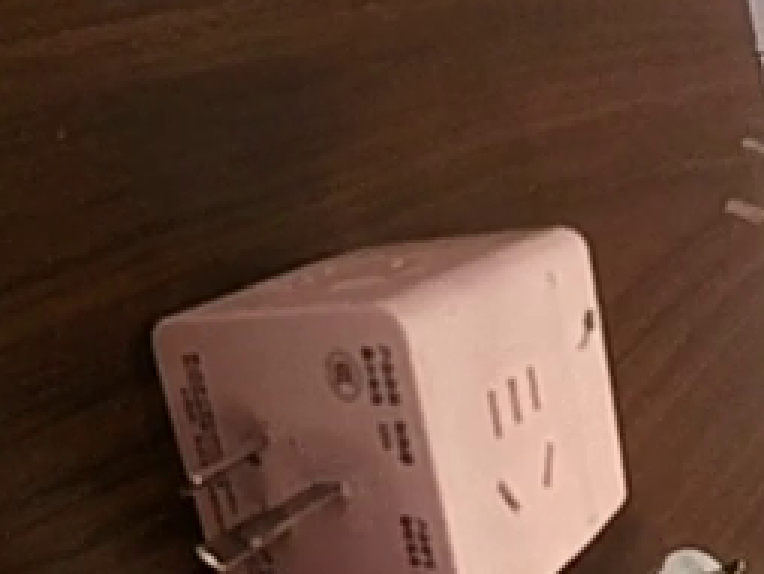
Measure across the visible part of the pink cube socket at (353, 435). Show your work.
Real span ≈ 8.1 cm
Edges: (183, 461), (611, 396)
Span in the image = √((611 − 183)² + (461 − 396)²) = 433 px
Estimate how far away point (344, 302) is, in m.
0.151
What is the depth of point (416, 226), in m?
0.245
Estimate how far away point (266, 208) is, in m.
0.205
